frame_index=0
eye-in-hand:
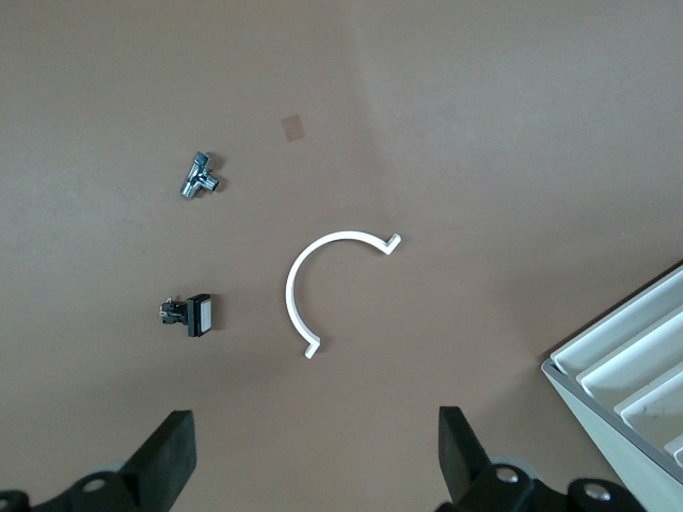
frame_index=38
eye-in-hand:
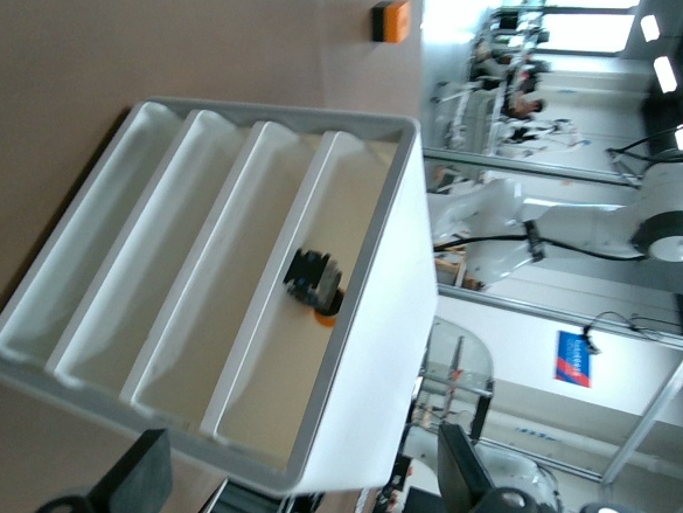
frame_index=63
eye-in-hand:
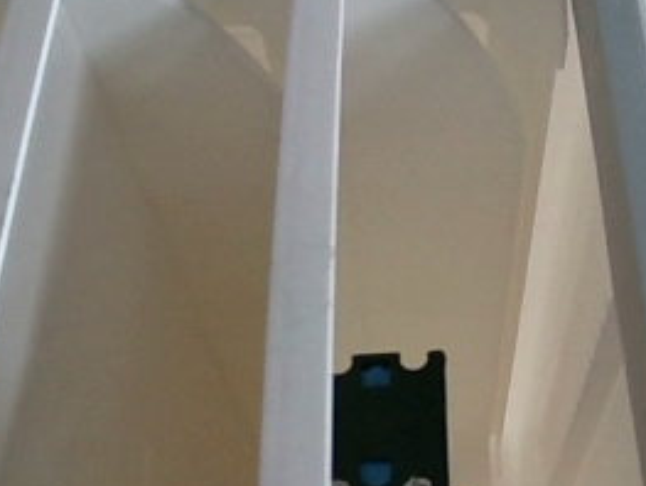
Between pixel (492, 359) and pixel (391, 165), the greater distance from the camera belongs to pixel (492, 359).
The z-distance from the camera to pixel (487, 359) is 35.0 cm.
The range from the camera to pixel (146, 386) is 26.4 cm.
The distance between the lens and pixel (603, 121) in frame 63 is 19.5 cm.
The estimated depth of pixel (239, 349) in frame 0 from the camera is 56.2 cm.
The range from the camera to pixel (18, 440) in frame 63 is 18.9 cm.
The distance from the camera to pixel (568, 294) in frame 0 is 55.8 cm.
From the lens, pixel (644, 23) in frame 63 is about 20.2 cm away.
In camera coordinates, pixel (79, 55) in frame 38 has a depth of 38.4 cm.
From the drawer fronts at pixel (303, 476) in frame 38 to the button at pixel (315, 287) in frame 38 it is 13.5 cm.
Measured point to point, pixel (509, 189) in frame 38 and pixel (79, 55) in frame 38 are 82.9 cm apart.
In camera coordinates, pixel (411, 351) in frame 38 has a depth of 50.5 cm.
